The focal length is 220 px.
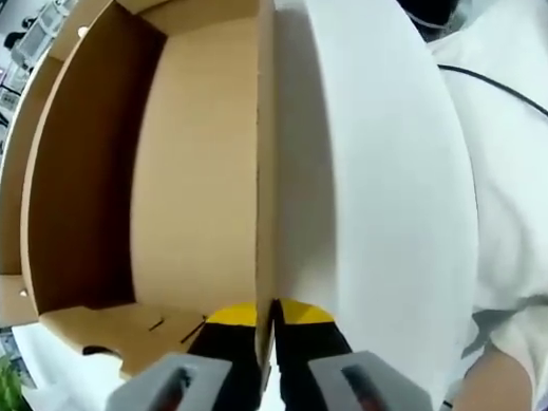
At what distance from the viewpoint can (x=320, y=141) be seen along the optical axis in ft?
0.497

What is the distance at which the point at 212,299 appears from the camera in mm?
147

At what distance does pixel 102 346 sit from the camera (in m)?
0.073

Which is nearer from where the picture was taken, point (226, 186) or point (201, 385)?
point (201, 385)

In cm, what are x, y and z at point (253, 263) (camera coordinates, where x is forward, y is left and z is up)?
(14.7, 1.3, -3.9)

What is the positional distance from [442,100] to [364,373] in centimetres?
21.1

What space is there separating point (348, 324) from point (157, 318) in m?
0.136

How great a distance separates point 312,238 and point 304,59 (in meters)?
0.147

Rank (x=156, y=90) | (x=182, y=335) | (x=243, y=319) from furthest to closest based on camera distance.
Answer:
1. (x=156, y=90)
2. (x=182, y=335)
3. (x=243, y=319)

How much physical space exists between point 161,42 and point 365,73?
22.0cm

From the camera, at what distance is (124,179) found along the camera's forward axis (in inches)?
6.53

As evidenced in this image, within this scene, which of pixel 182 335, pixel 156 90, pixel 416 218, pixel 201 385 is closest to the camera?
pixel 201 385

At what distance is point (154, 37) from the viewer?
17.3 cm

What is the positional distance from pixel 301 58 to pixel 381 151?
0.103 meters

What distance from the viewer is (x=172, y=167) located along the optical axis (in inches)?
6.34

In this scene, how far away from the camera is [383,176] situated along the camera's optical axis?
14.3 cm

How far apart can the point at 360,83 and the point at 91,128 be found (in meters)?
0.223

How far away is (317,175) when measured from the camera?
149mm

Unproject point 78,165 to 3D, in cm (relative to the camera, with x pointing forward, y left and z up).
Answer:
(12.1, 15.1, 3.1)

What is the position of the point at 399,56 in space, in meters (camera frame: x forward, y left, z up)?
(0.149, -0.120, 0.139)

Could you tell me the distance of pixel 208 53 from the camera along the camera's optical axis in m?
0.168

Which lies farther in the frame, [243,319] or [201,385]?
[243,319]
